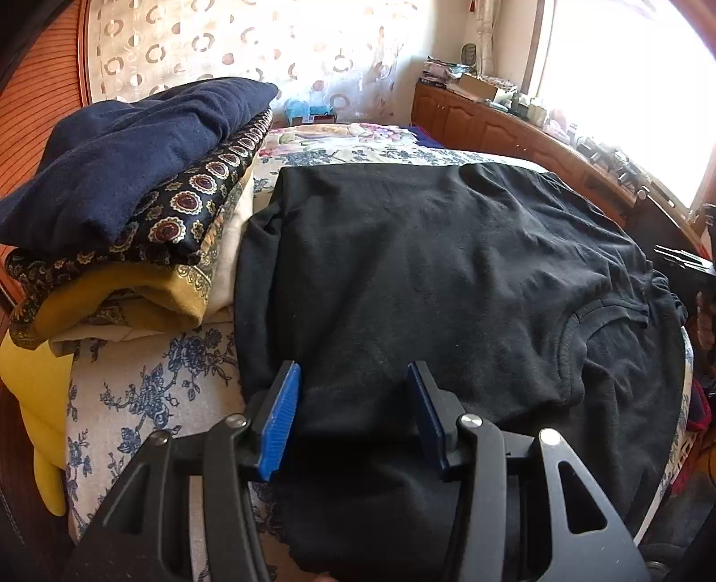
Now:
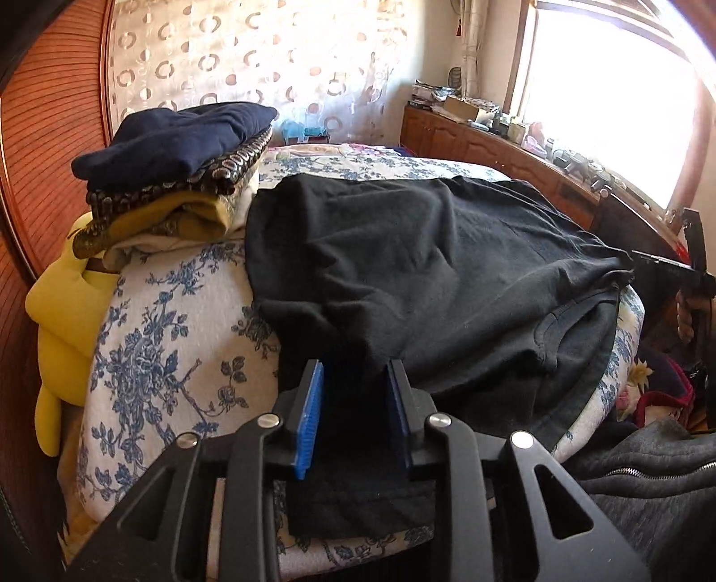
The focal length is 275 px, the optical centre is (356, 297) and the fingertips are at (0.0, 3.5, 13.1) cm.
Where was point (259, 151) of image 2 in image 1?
[250, 152]
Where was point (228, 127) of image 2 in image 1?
[193, 121]
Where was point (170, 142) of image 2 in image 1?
[80, 171]
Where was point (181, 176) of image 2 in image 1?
[98, 243]
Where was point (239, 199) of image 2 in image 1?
[219, 249]
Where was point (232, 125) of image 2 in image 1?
[201, 115]
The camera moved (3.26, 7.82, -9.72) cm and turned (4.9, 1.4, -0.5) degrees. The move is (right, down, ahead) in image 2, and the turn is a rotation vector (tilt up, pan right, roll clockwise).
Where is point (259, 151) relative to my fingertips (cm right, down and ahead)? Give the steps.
Match in image 1: (250, 152)
Lens distortion: too large to triangulate
Depth ~ 27.0 cm
Right of the camera ~ -11.1 cm
Down from the camera ~ -16.8 cm
From the fingertips = (right, down, depth) - fingertips = (-11.1, -16.8, 27.0) - (0.0, 3.5, 13.1) = (-11.1, -20.3, 13.9) cm
Between the fingers? no
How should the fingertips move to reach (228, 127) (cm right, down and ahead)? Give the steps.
Match in image 1: (193, 121)
Lens distortion: too large to triangulate
Depth ~ 21.9 cm
Right of the camera ~ -13.0 cm
Down from the camera ~ -17.3 cm
From the fingertips = (right, down, depth) - fingertips = (-13.0, -17.3, 21.9) - (0.0, 3.5, 13.1) = (-13.0, -20.8, 8.8) cm
Between the fingers? no
